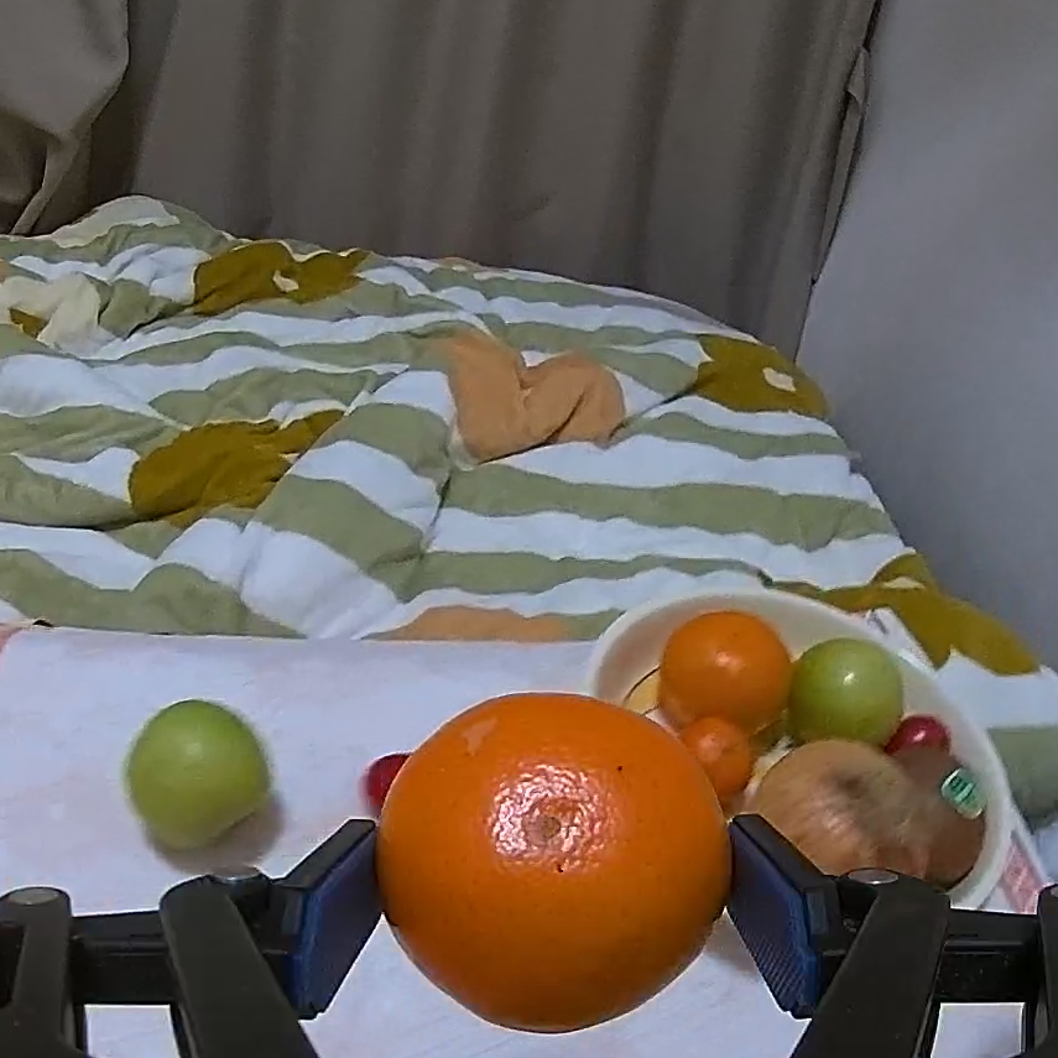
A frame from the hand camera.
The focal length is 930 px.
If the large orange @ 556,851 were pushed directly away from the red cherry tomato @ 920,729, would it move to the left or right in the image?
Answer: left
Measuring how far the green apple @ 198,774 is from the red cherry tomato @ 920,729, with the tape's end hooked on the green apple, which way does the tape run across the photo: left or right?
Answer: right
If the image were flipped so that up becomes down, which side of the large orange @ 556,851 would the green apple be on, left or right?
Answer: left
Suppose the green apple were placed in the large orange @ 556,851's spot. Would it appear smaller in the camera image than it does now?
Answer: no
